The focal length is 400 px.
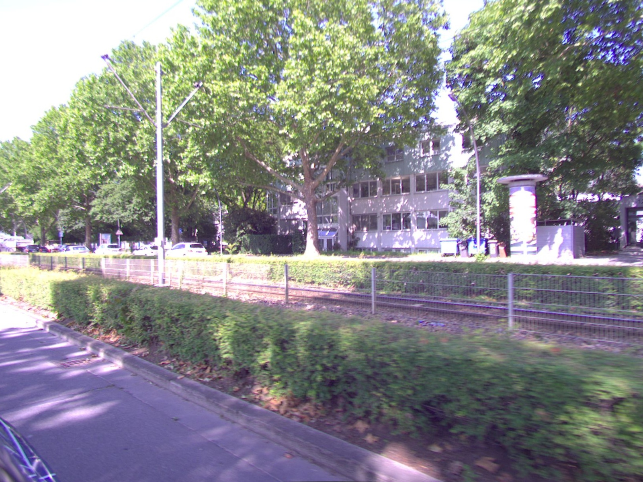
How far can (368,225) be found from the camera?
142ft

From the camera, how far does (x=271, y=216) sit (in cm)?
4317

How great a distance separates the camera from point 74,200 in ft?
201

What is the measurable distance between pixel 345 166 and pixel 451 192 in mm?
10587

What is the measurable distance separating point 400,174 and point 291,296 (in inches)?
1145

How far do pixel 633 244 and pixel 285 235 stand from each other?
96.2 feet

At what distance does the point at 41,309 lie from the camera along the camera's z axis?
8891 mm

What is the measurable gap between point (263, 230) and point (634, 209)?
32.2 metres

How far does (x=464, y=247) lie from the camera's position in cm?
2528

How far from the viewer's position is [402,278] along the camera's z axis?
35.7 feet

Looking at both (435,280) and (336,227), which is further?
(336,227)

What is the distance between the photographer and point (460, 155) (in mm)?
33453

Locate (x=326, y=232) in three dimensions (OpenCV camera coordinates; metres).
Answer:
(0.58, -0.85, 41.20)

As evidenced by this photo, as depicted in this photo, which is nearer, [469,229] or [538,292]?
[538,292]

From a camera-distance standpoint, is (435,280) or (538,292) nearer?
(538,292)

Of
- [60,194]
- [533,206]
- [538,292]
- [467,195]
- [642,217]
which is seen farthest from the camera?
[60,194]

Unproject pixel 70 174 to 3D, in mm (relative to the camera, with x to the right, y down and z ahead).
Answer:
(-34047, -8834, 55674)

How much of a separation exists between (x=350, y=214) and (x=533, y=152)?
2188cm

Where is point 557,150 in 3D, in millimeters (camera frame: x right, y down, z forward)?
(12427, -4633, 20659)

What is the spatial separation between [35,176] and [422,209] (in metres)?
52.8

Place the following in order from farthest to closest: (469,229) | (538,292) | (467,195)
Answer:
1. (467,195)
2. (469,229)
3. (538,292)

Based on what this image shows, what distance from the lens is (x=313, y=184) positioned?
99.9ft

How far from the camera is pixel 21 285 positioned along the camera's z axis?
9.90 m
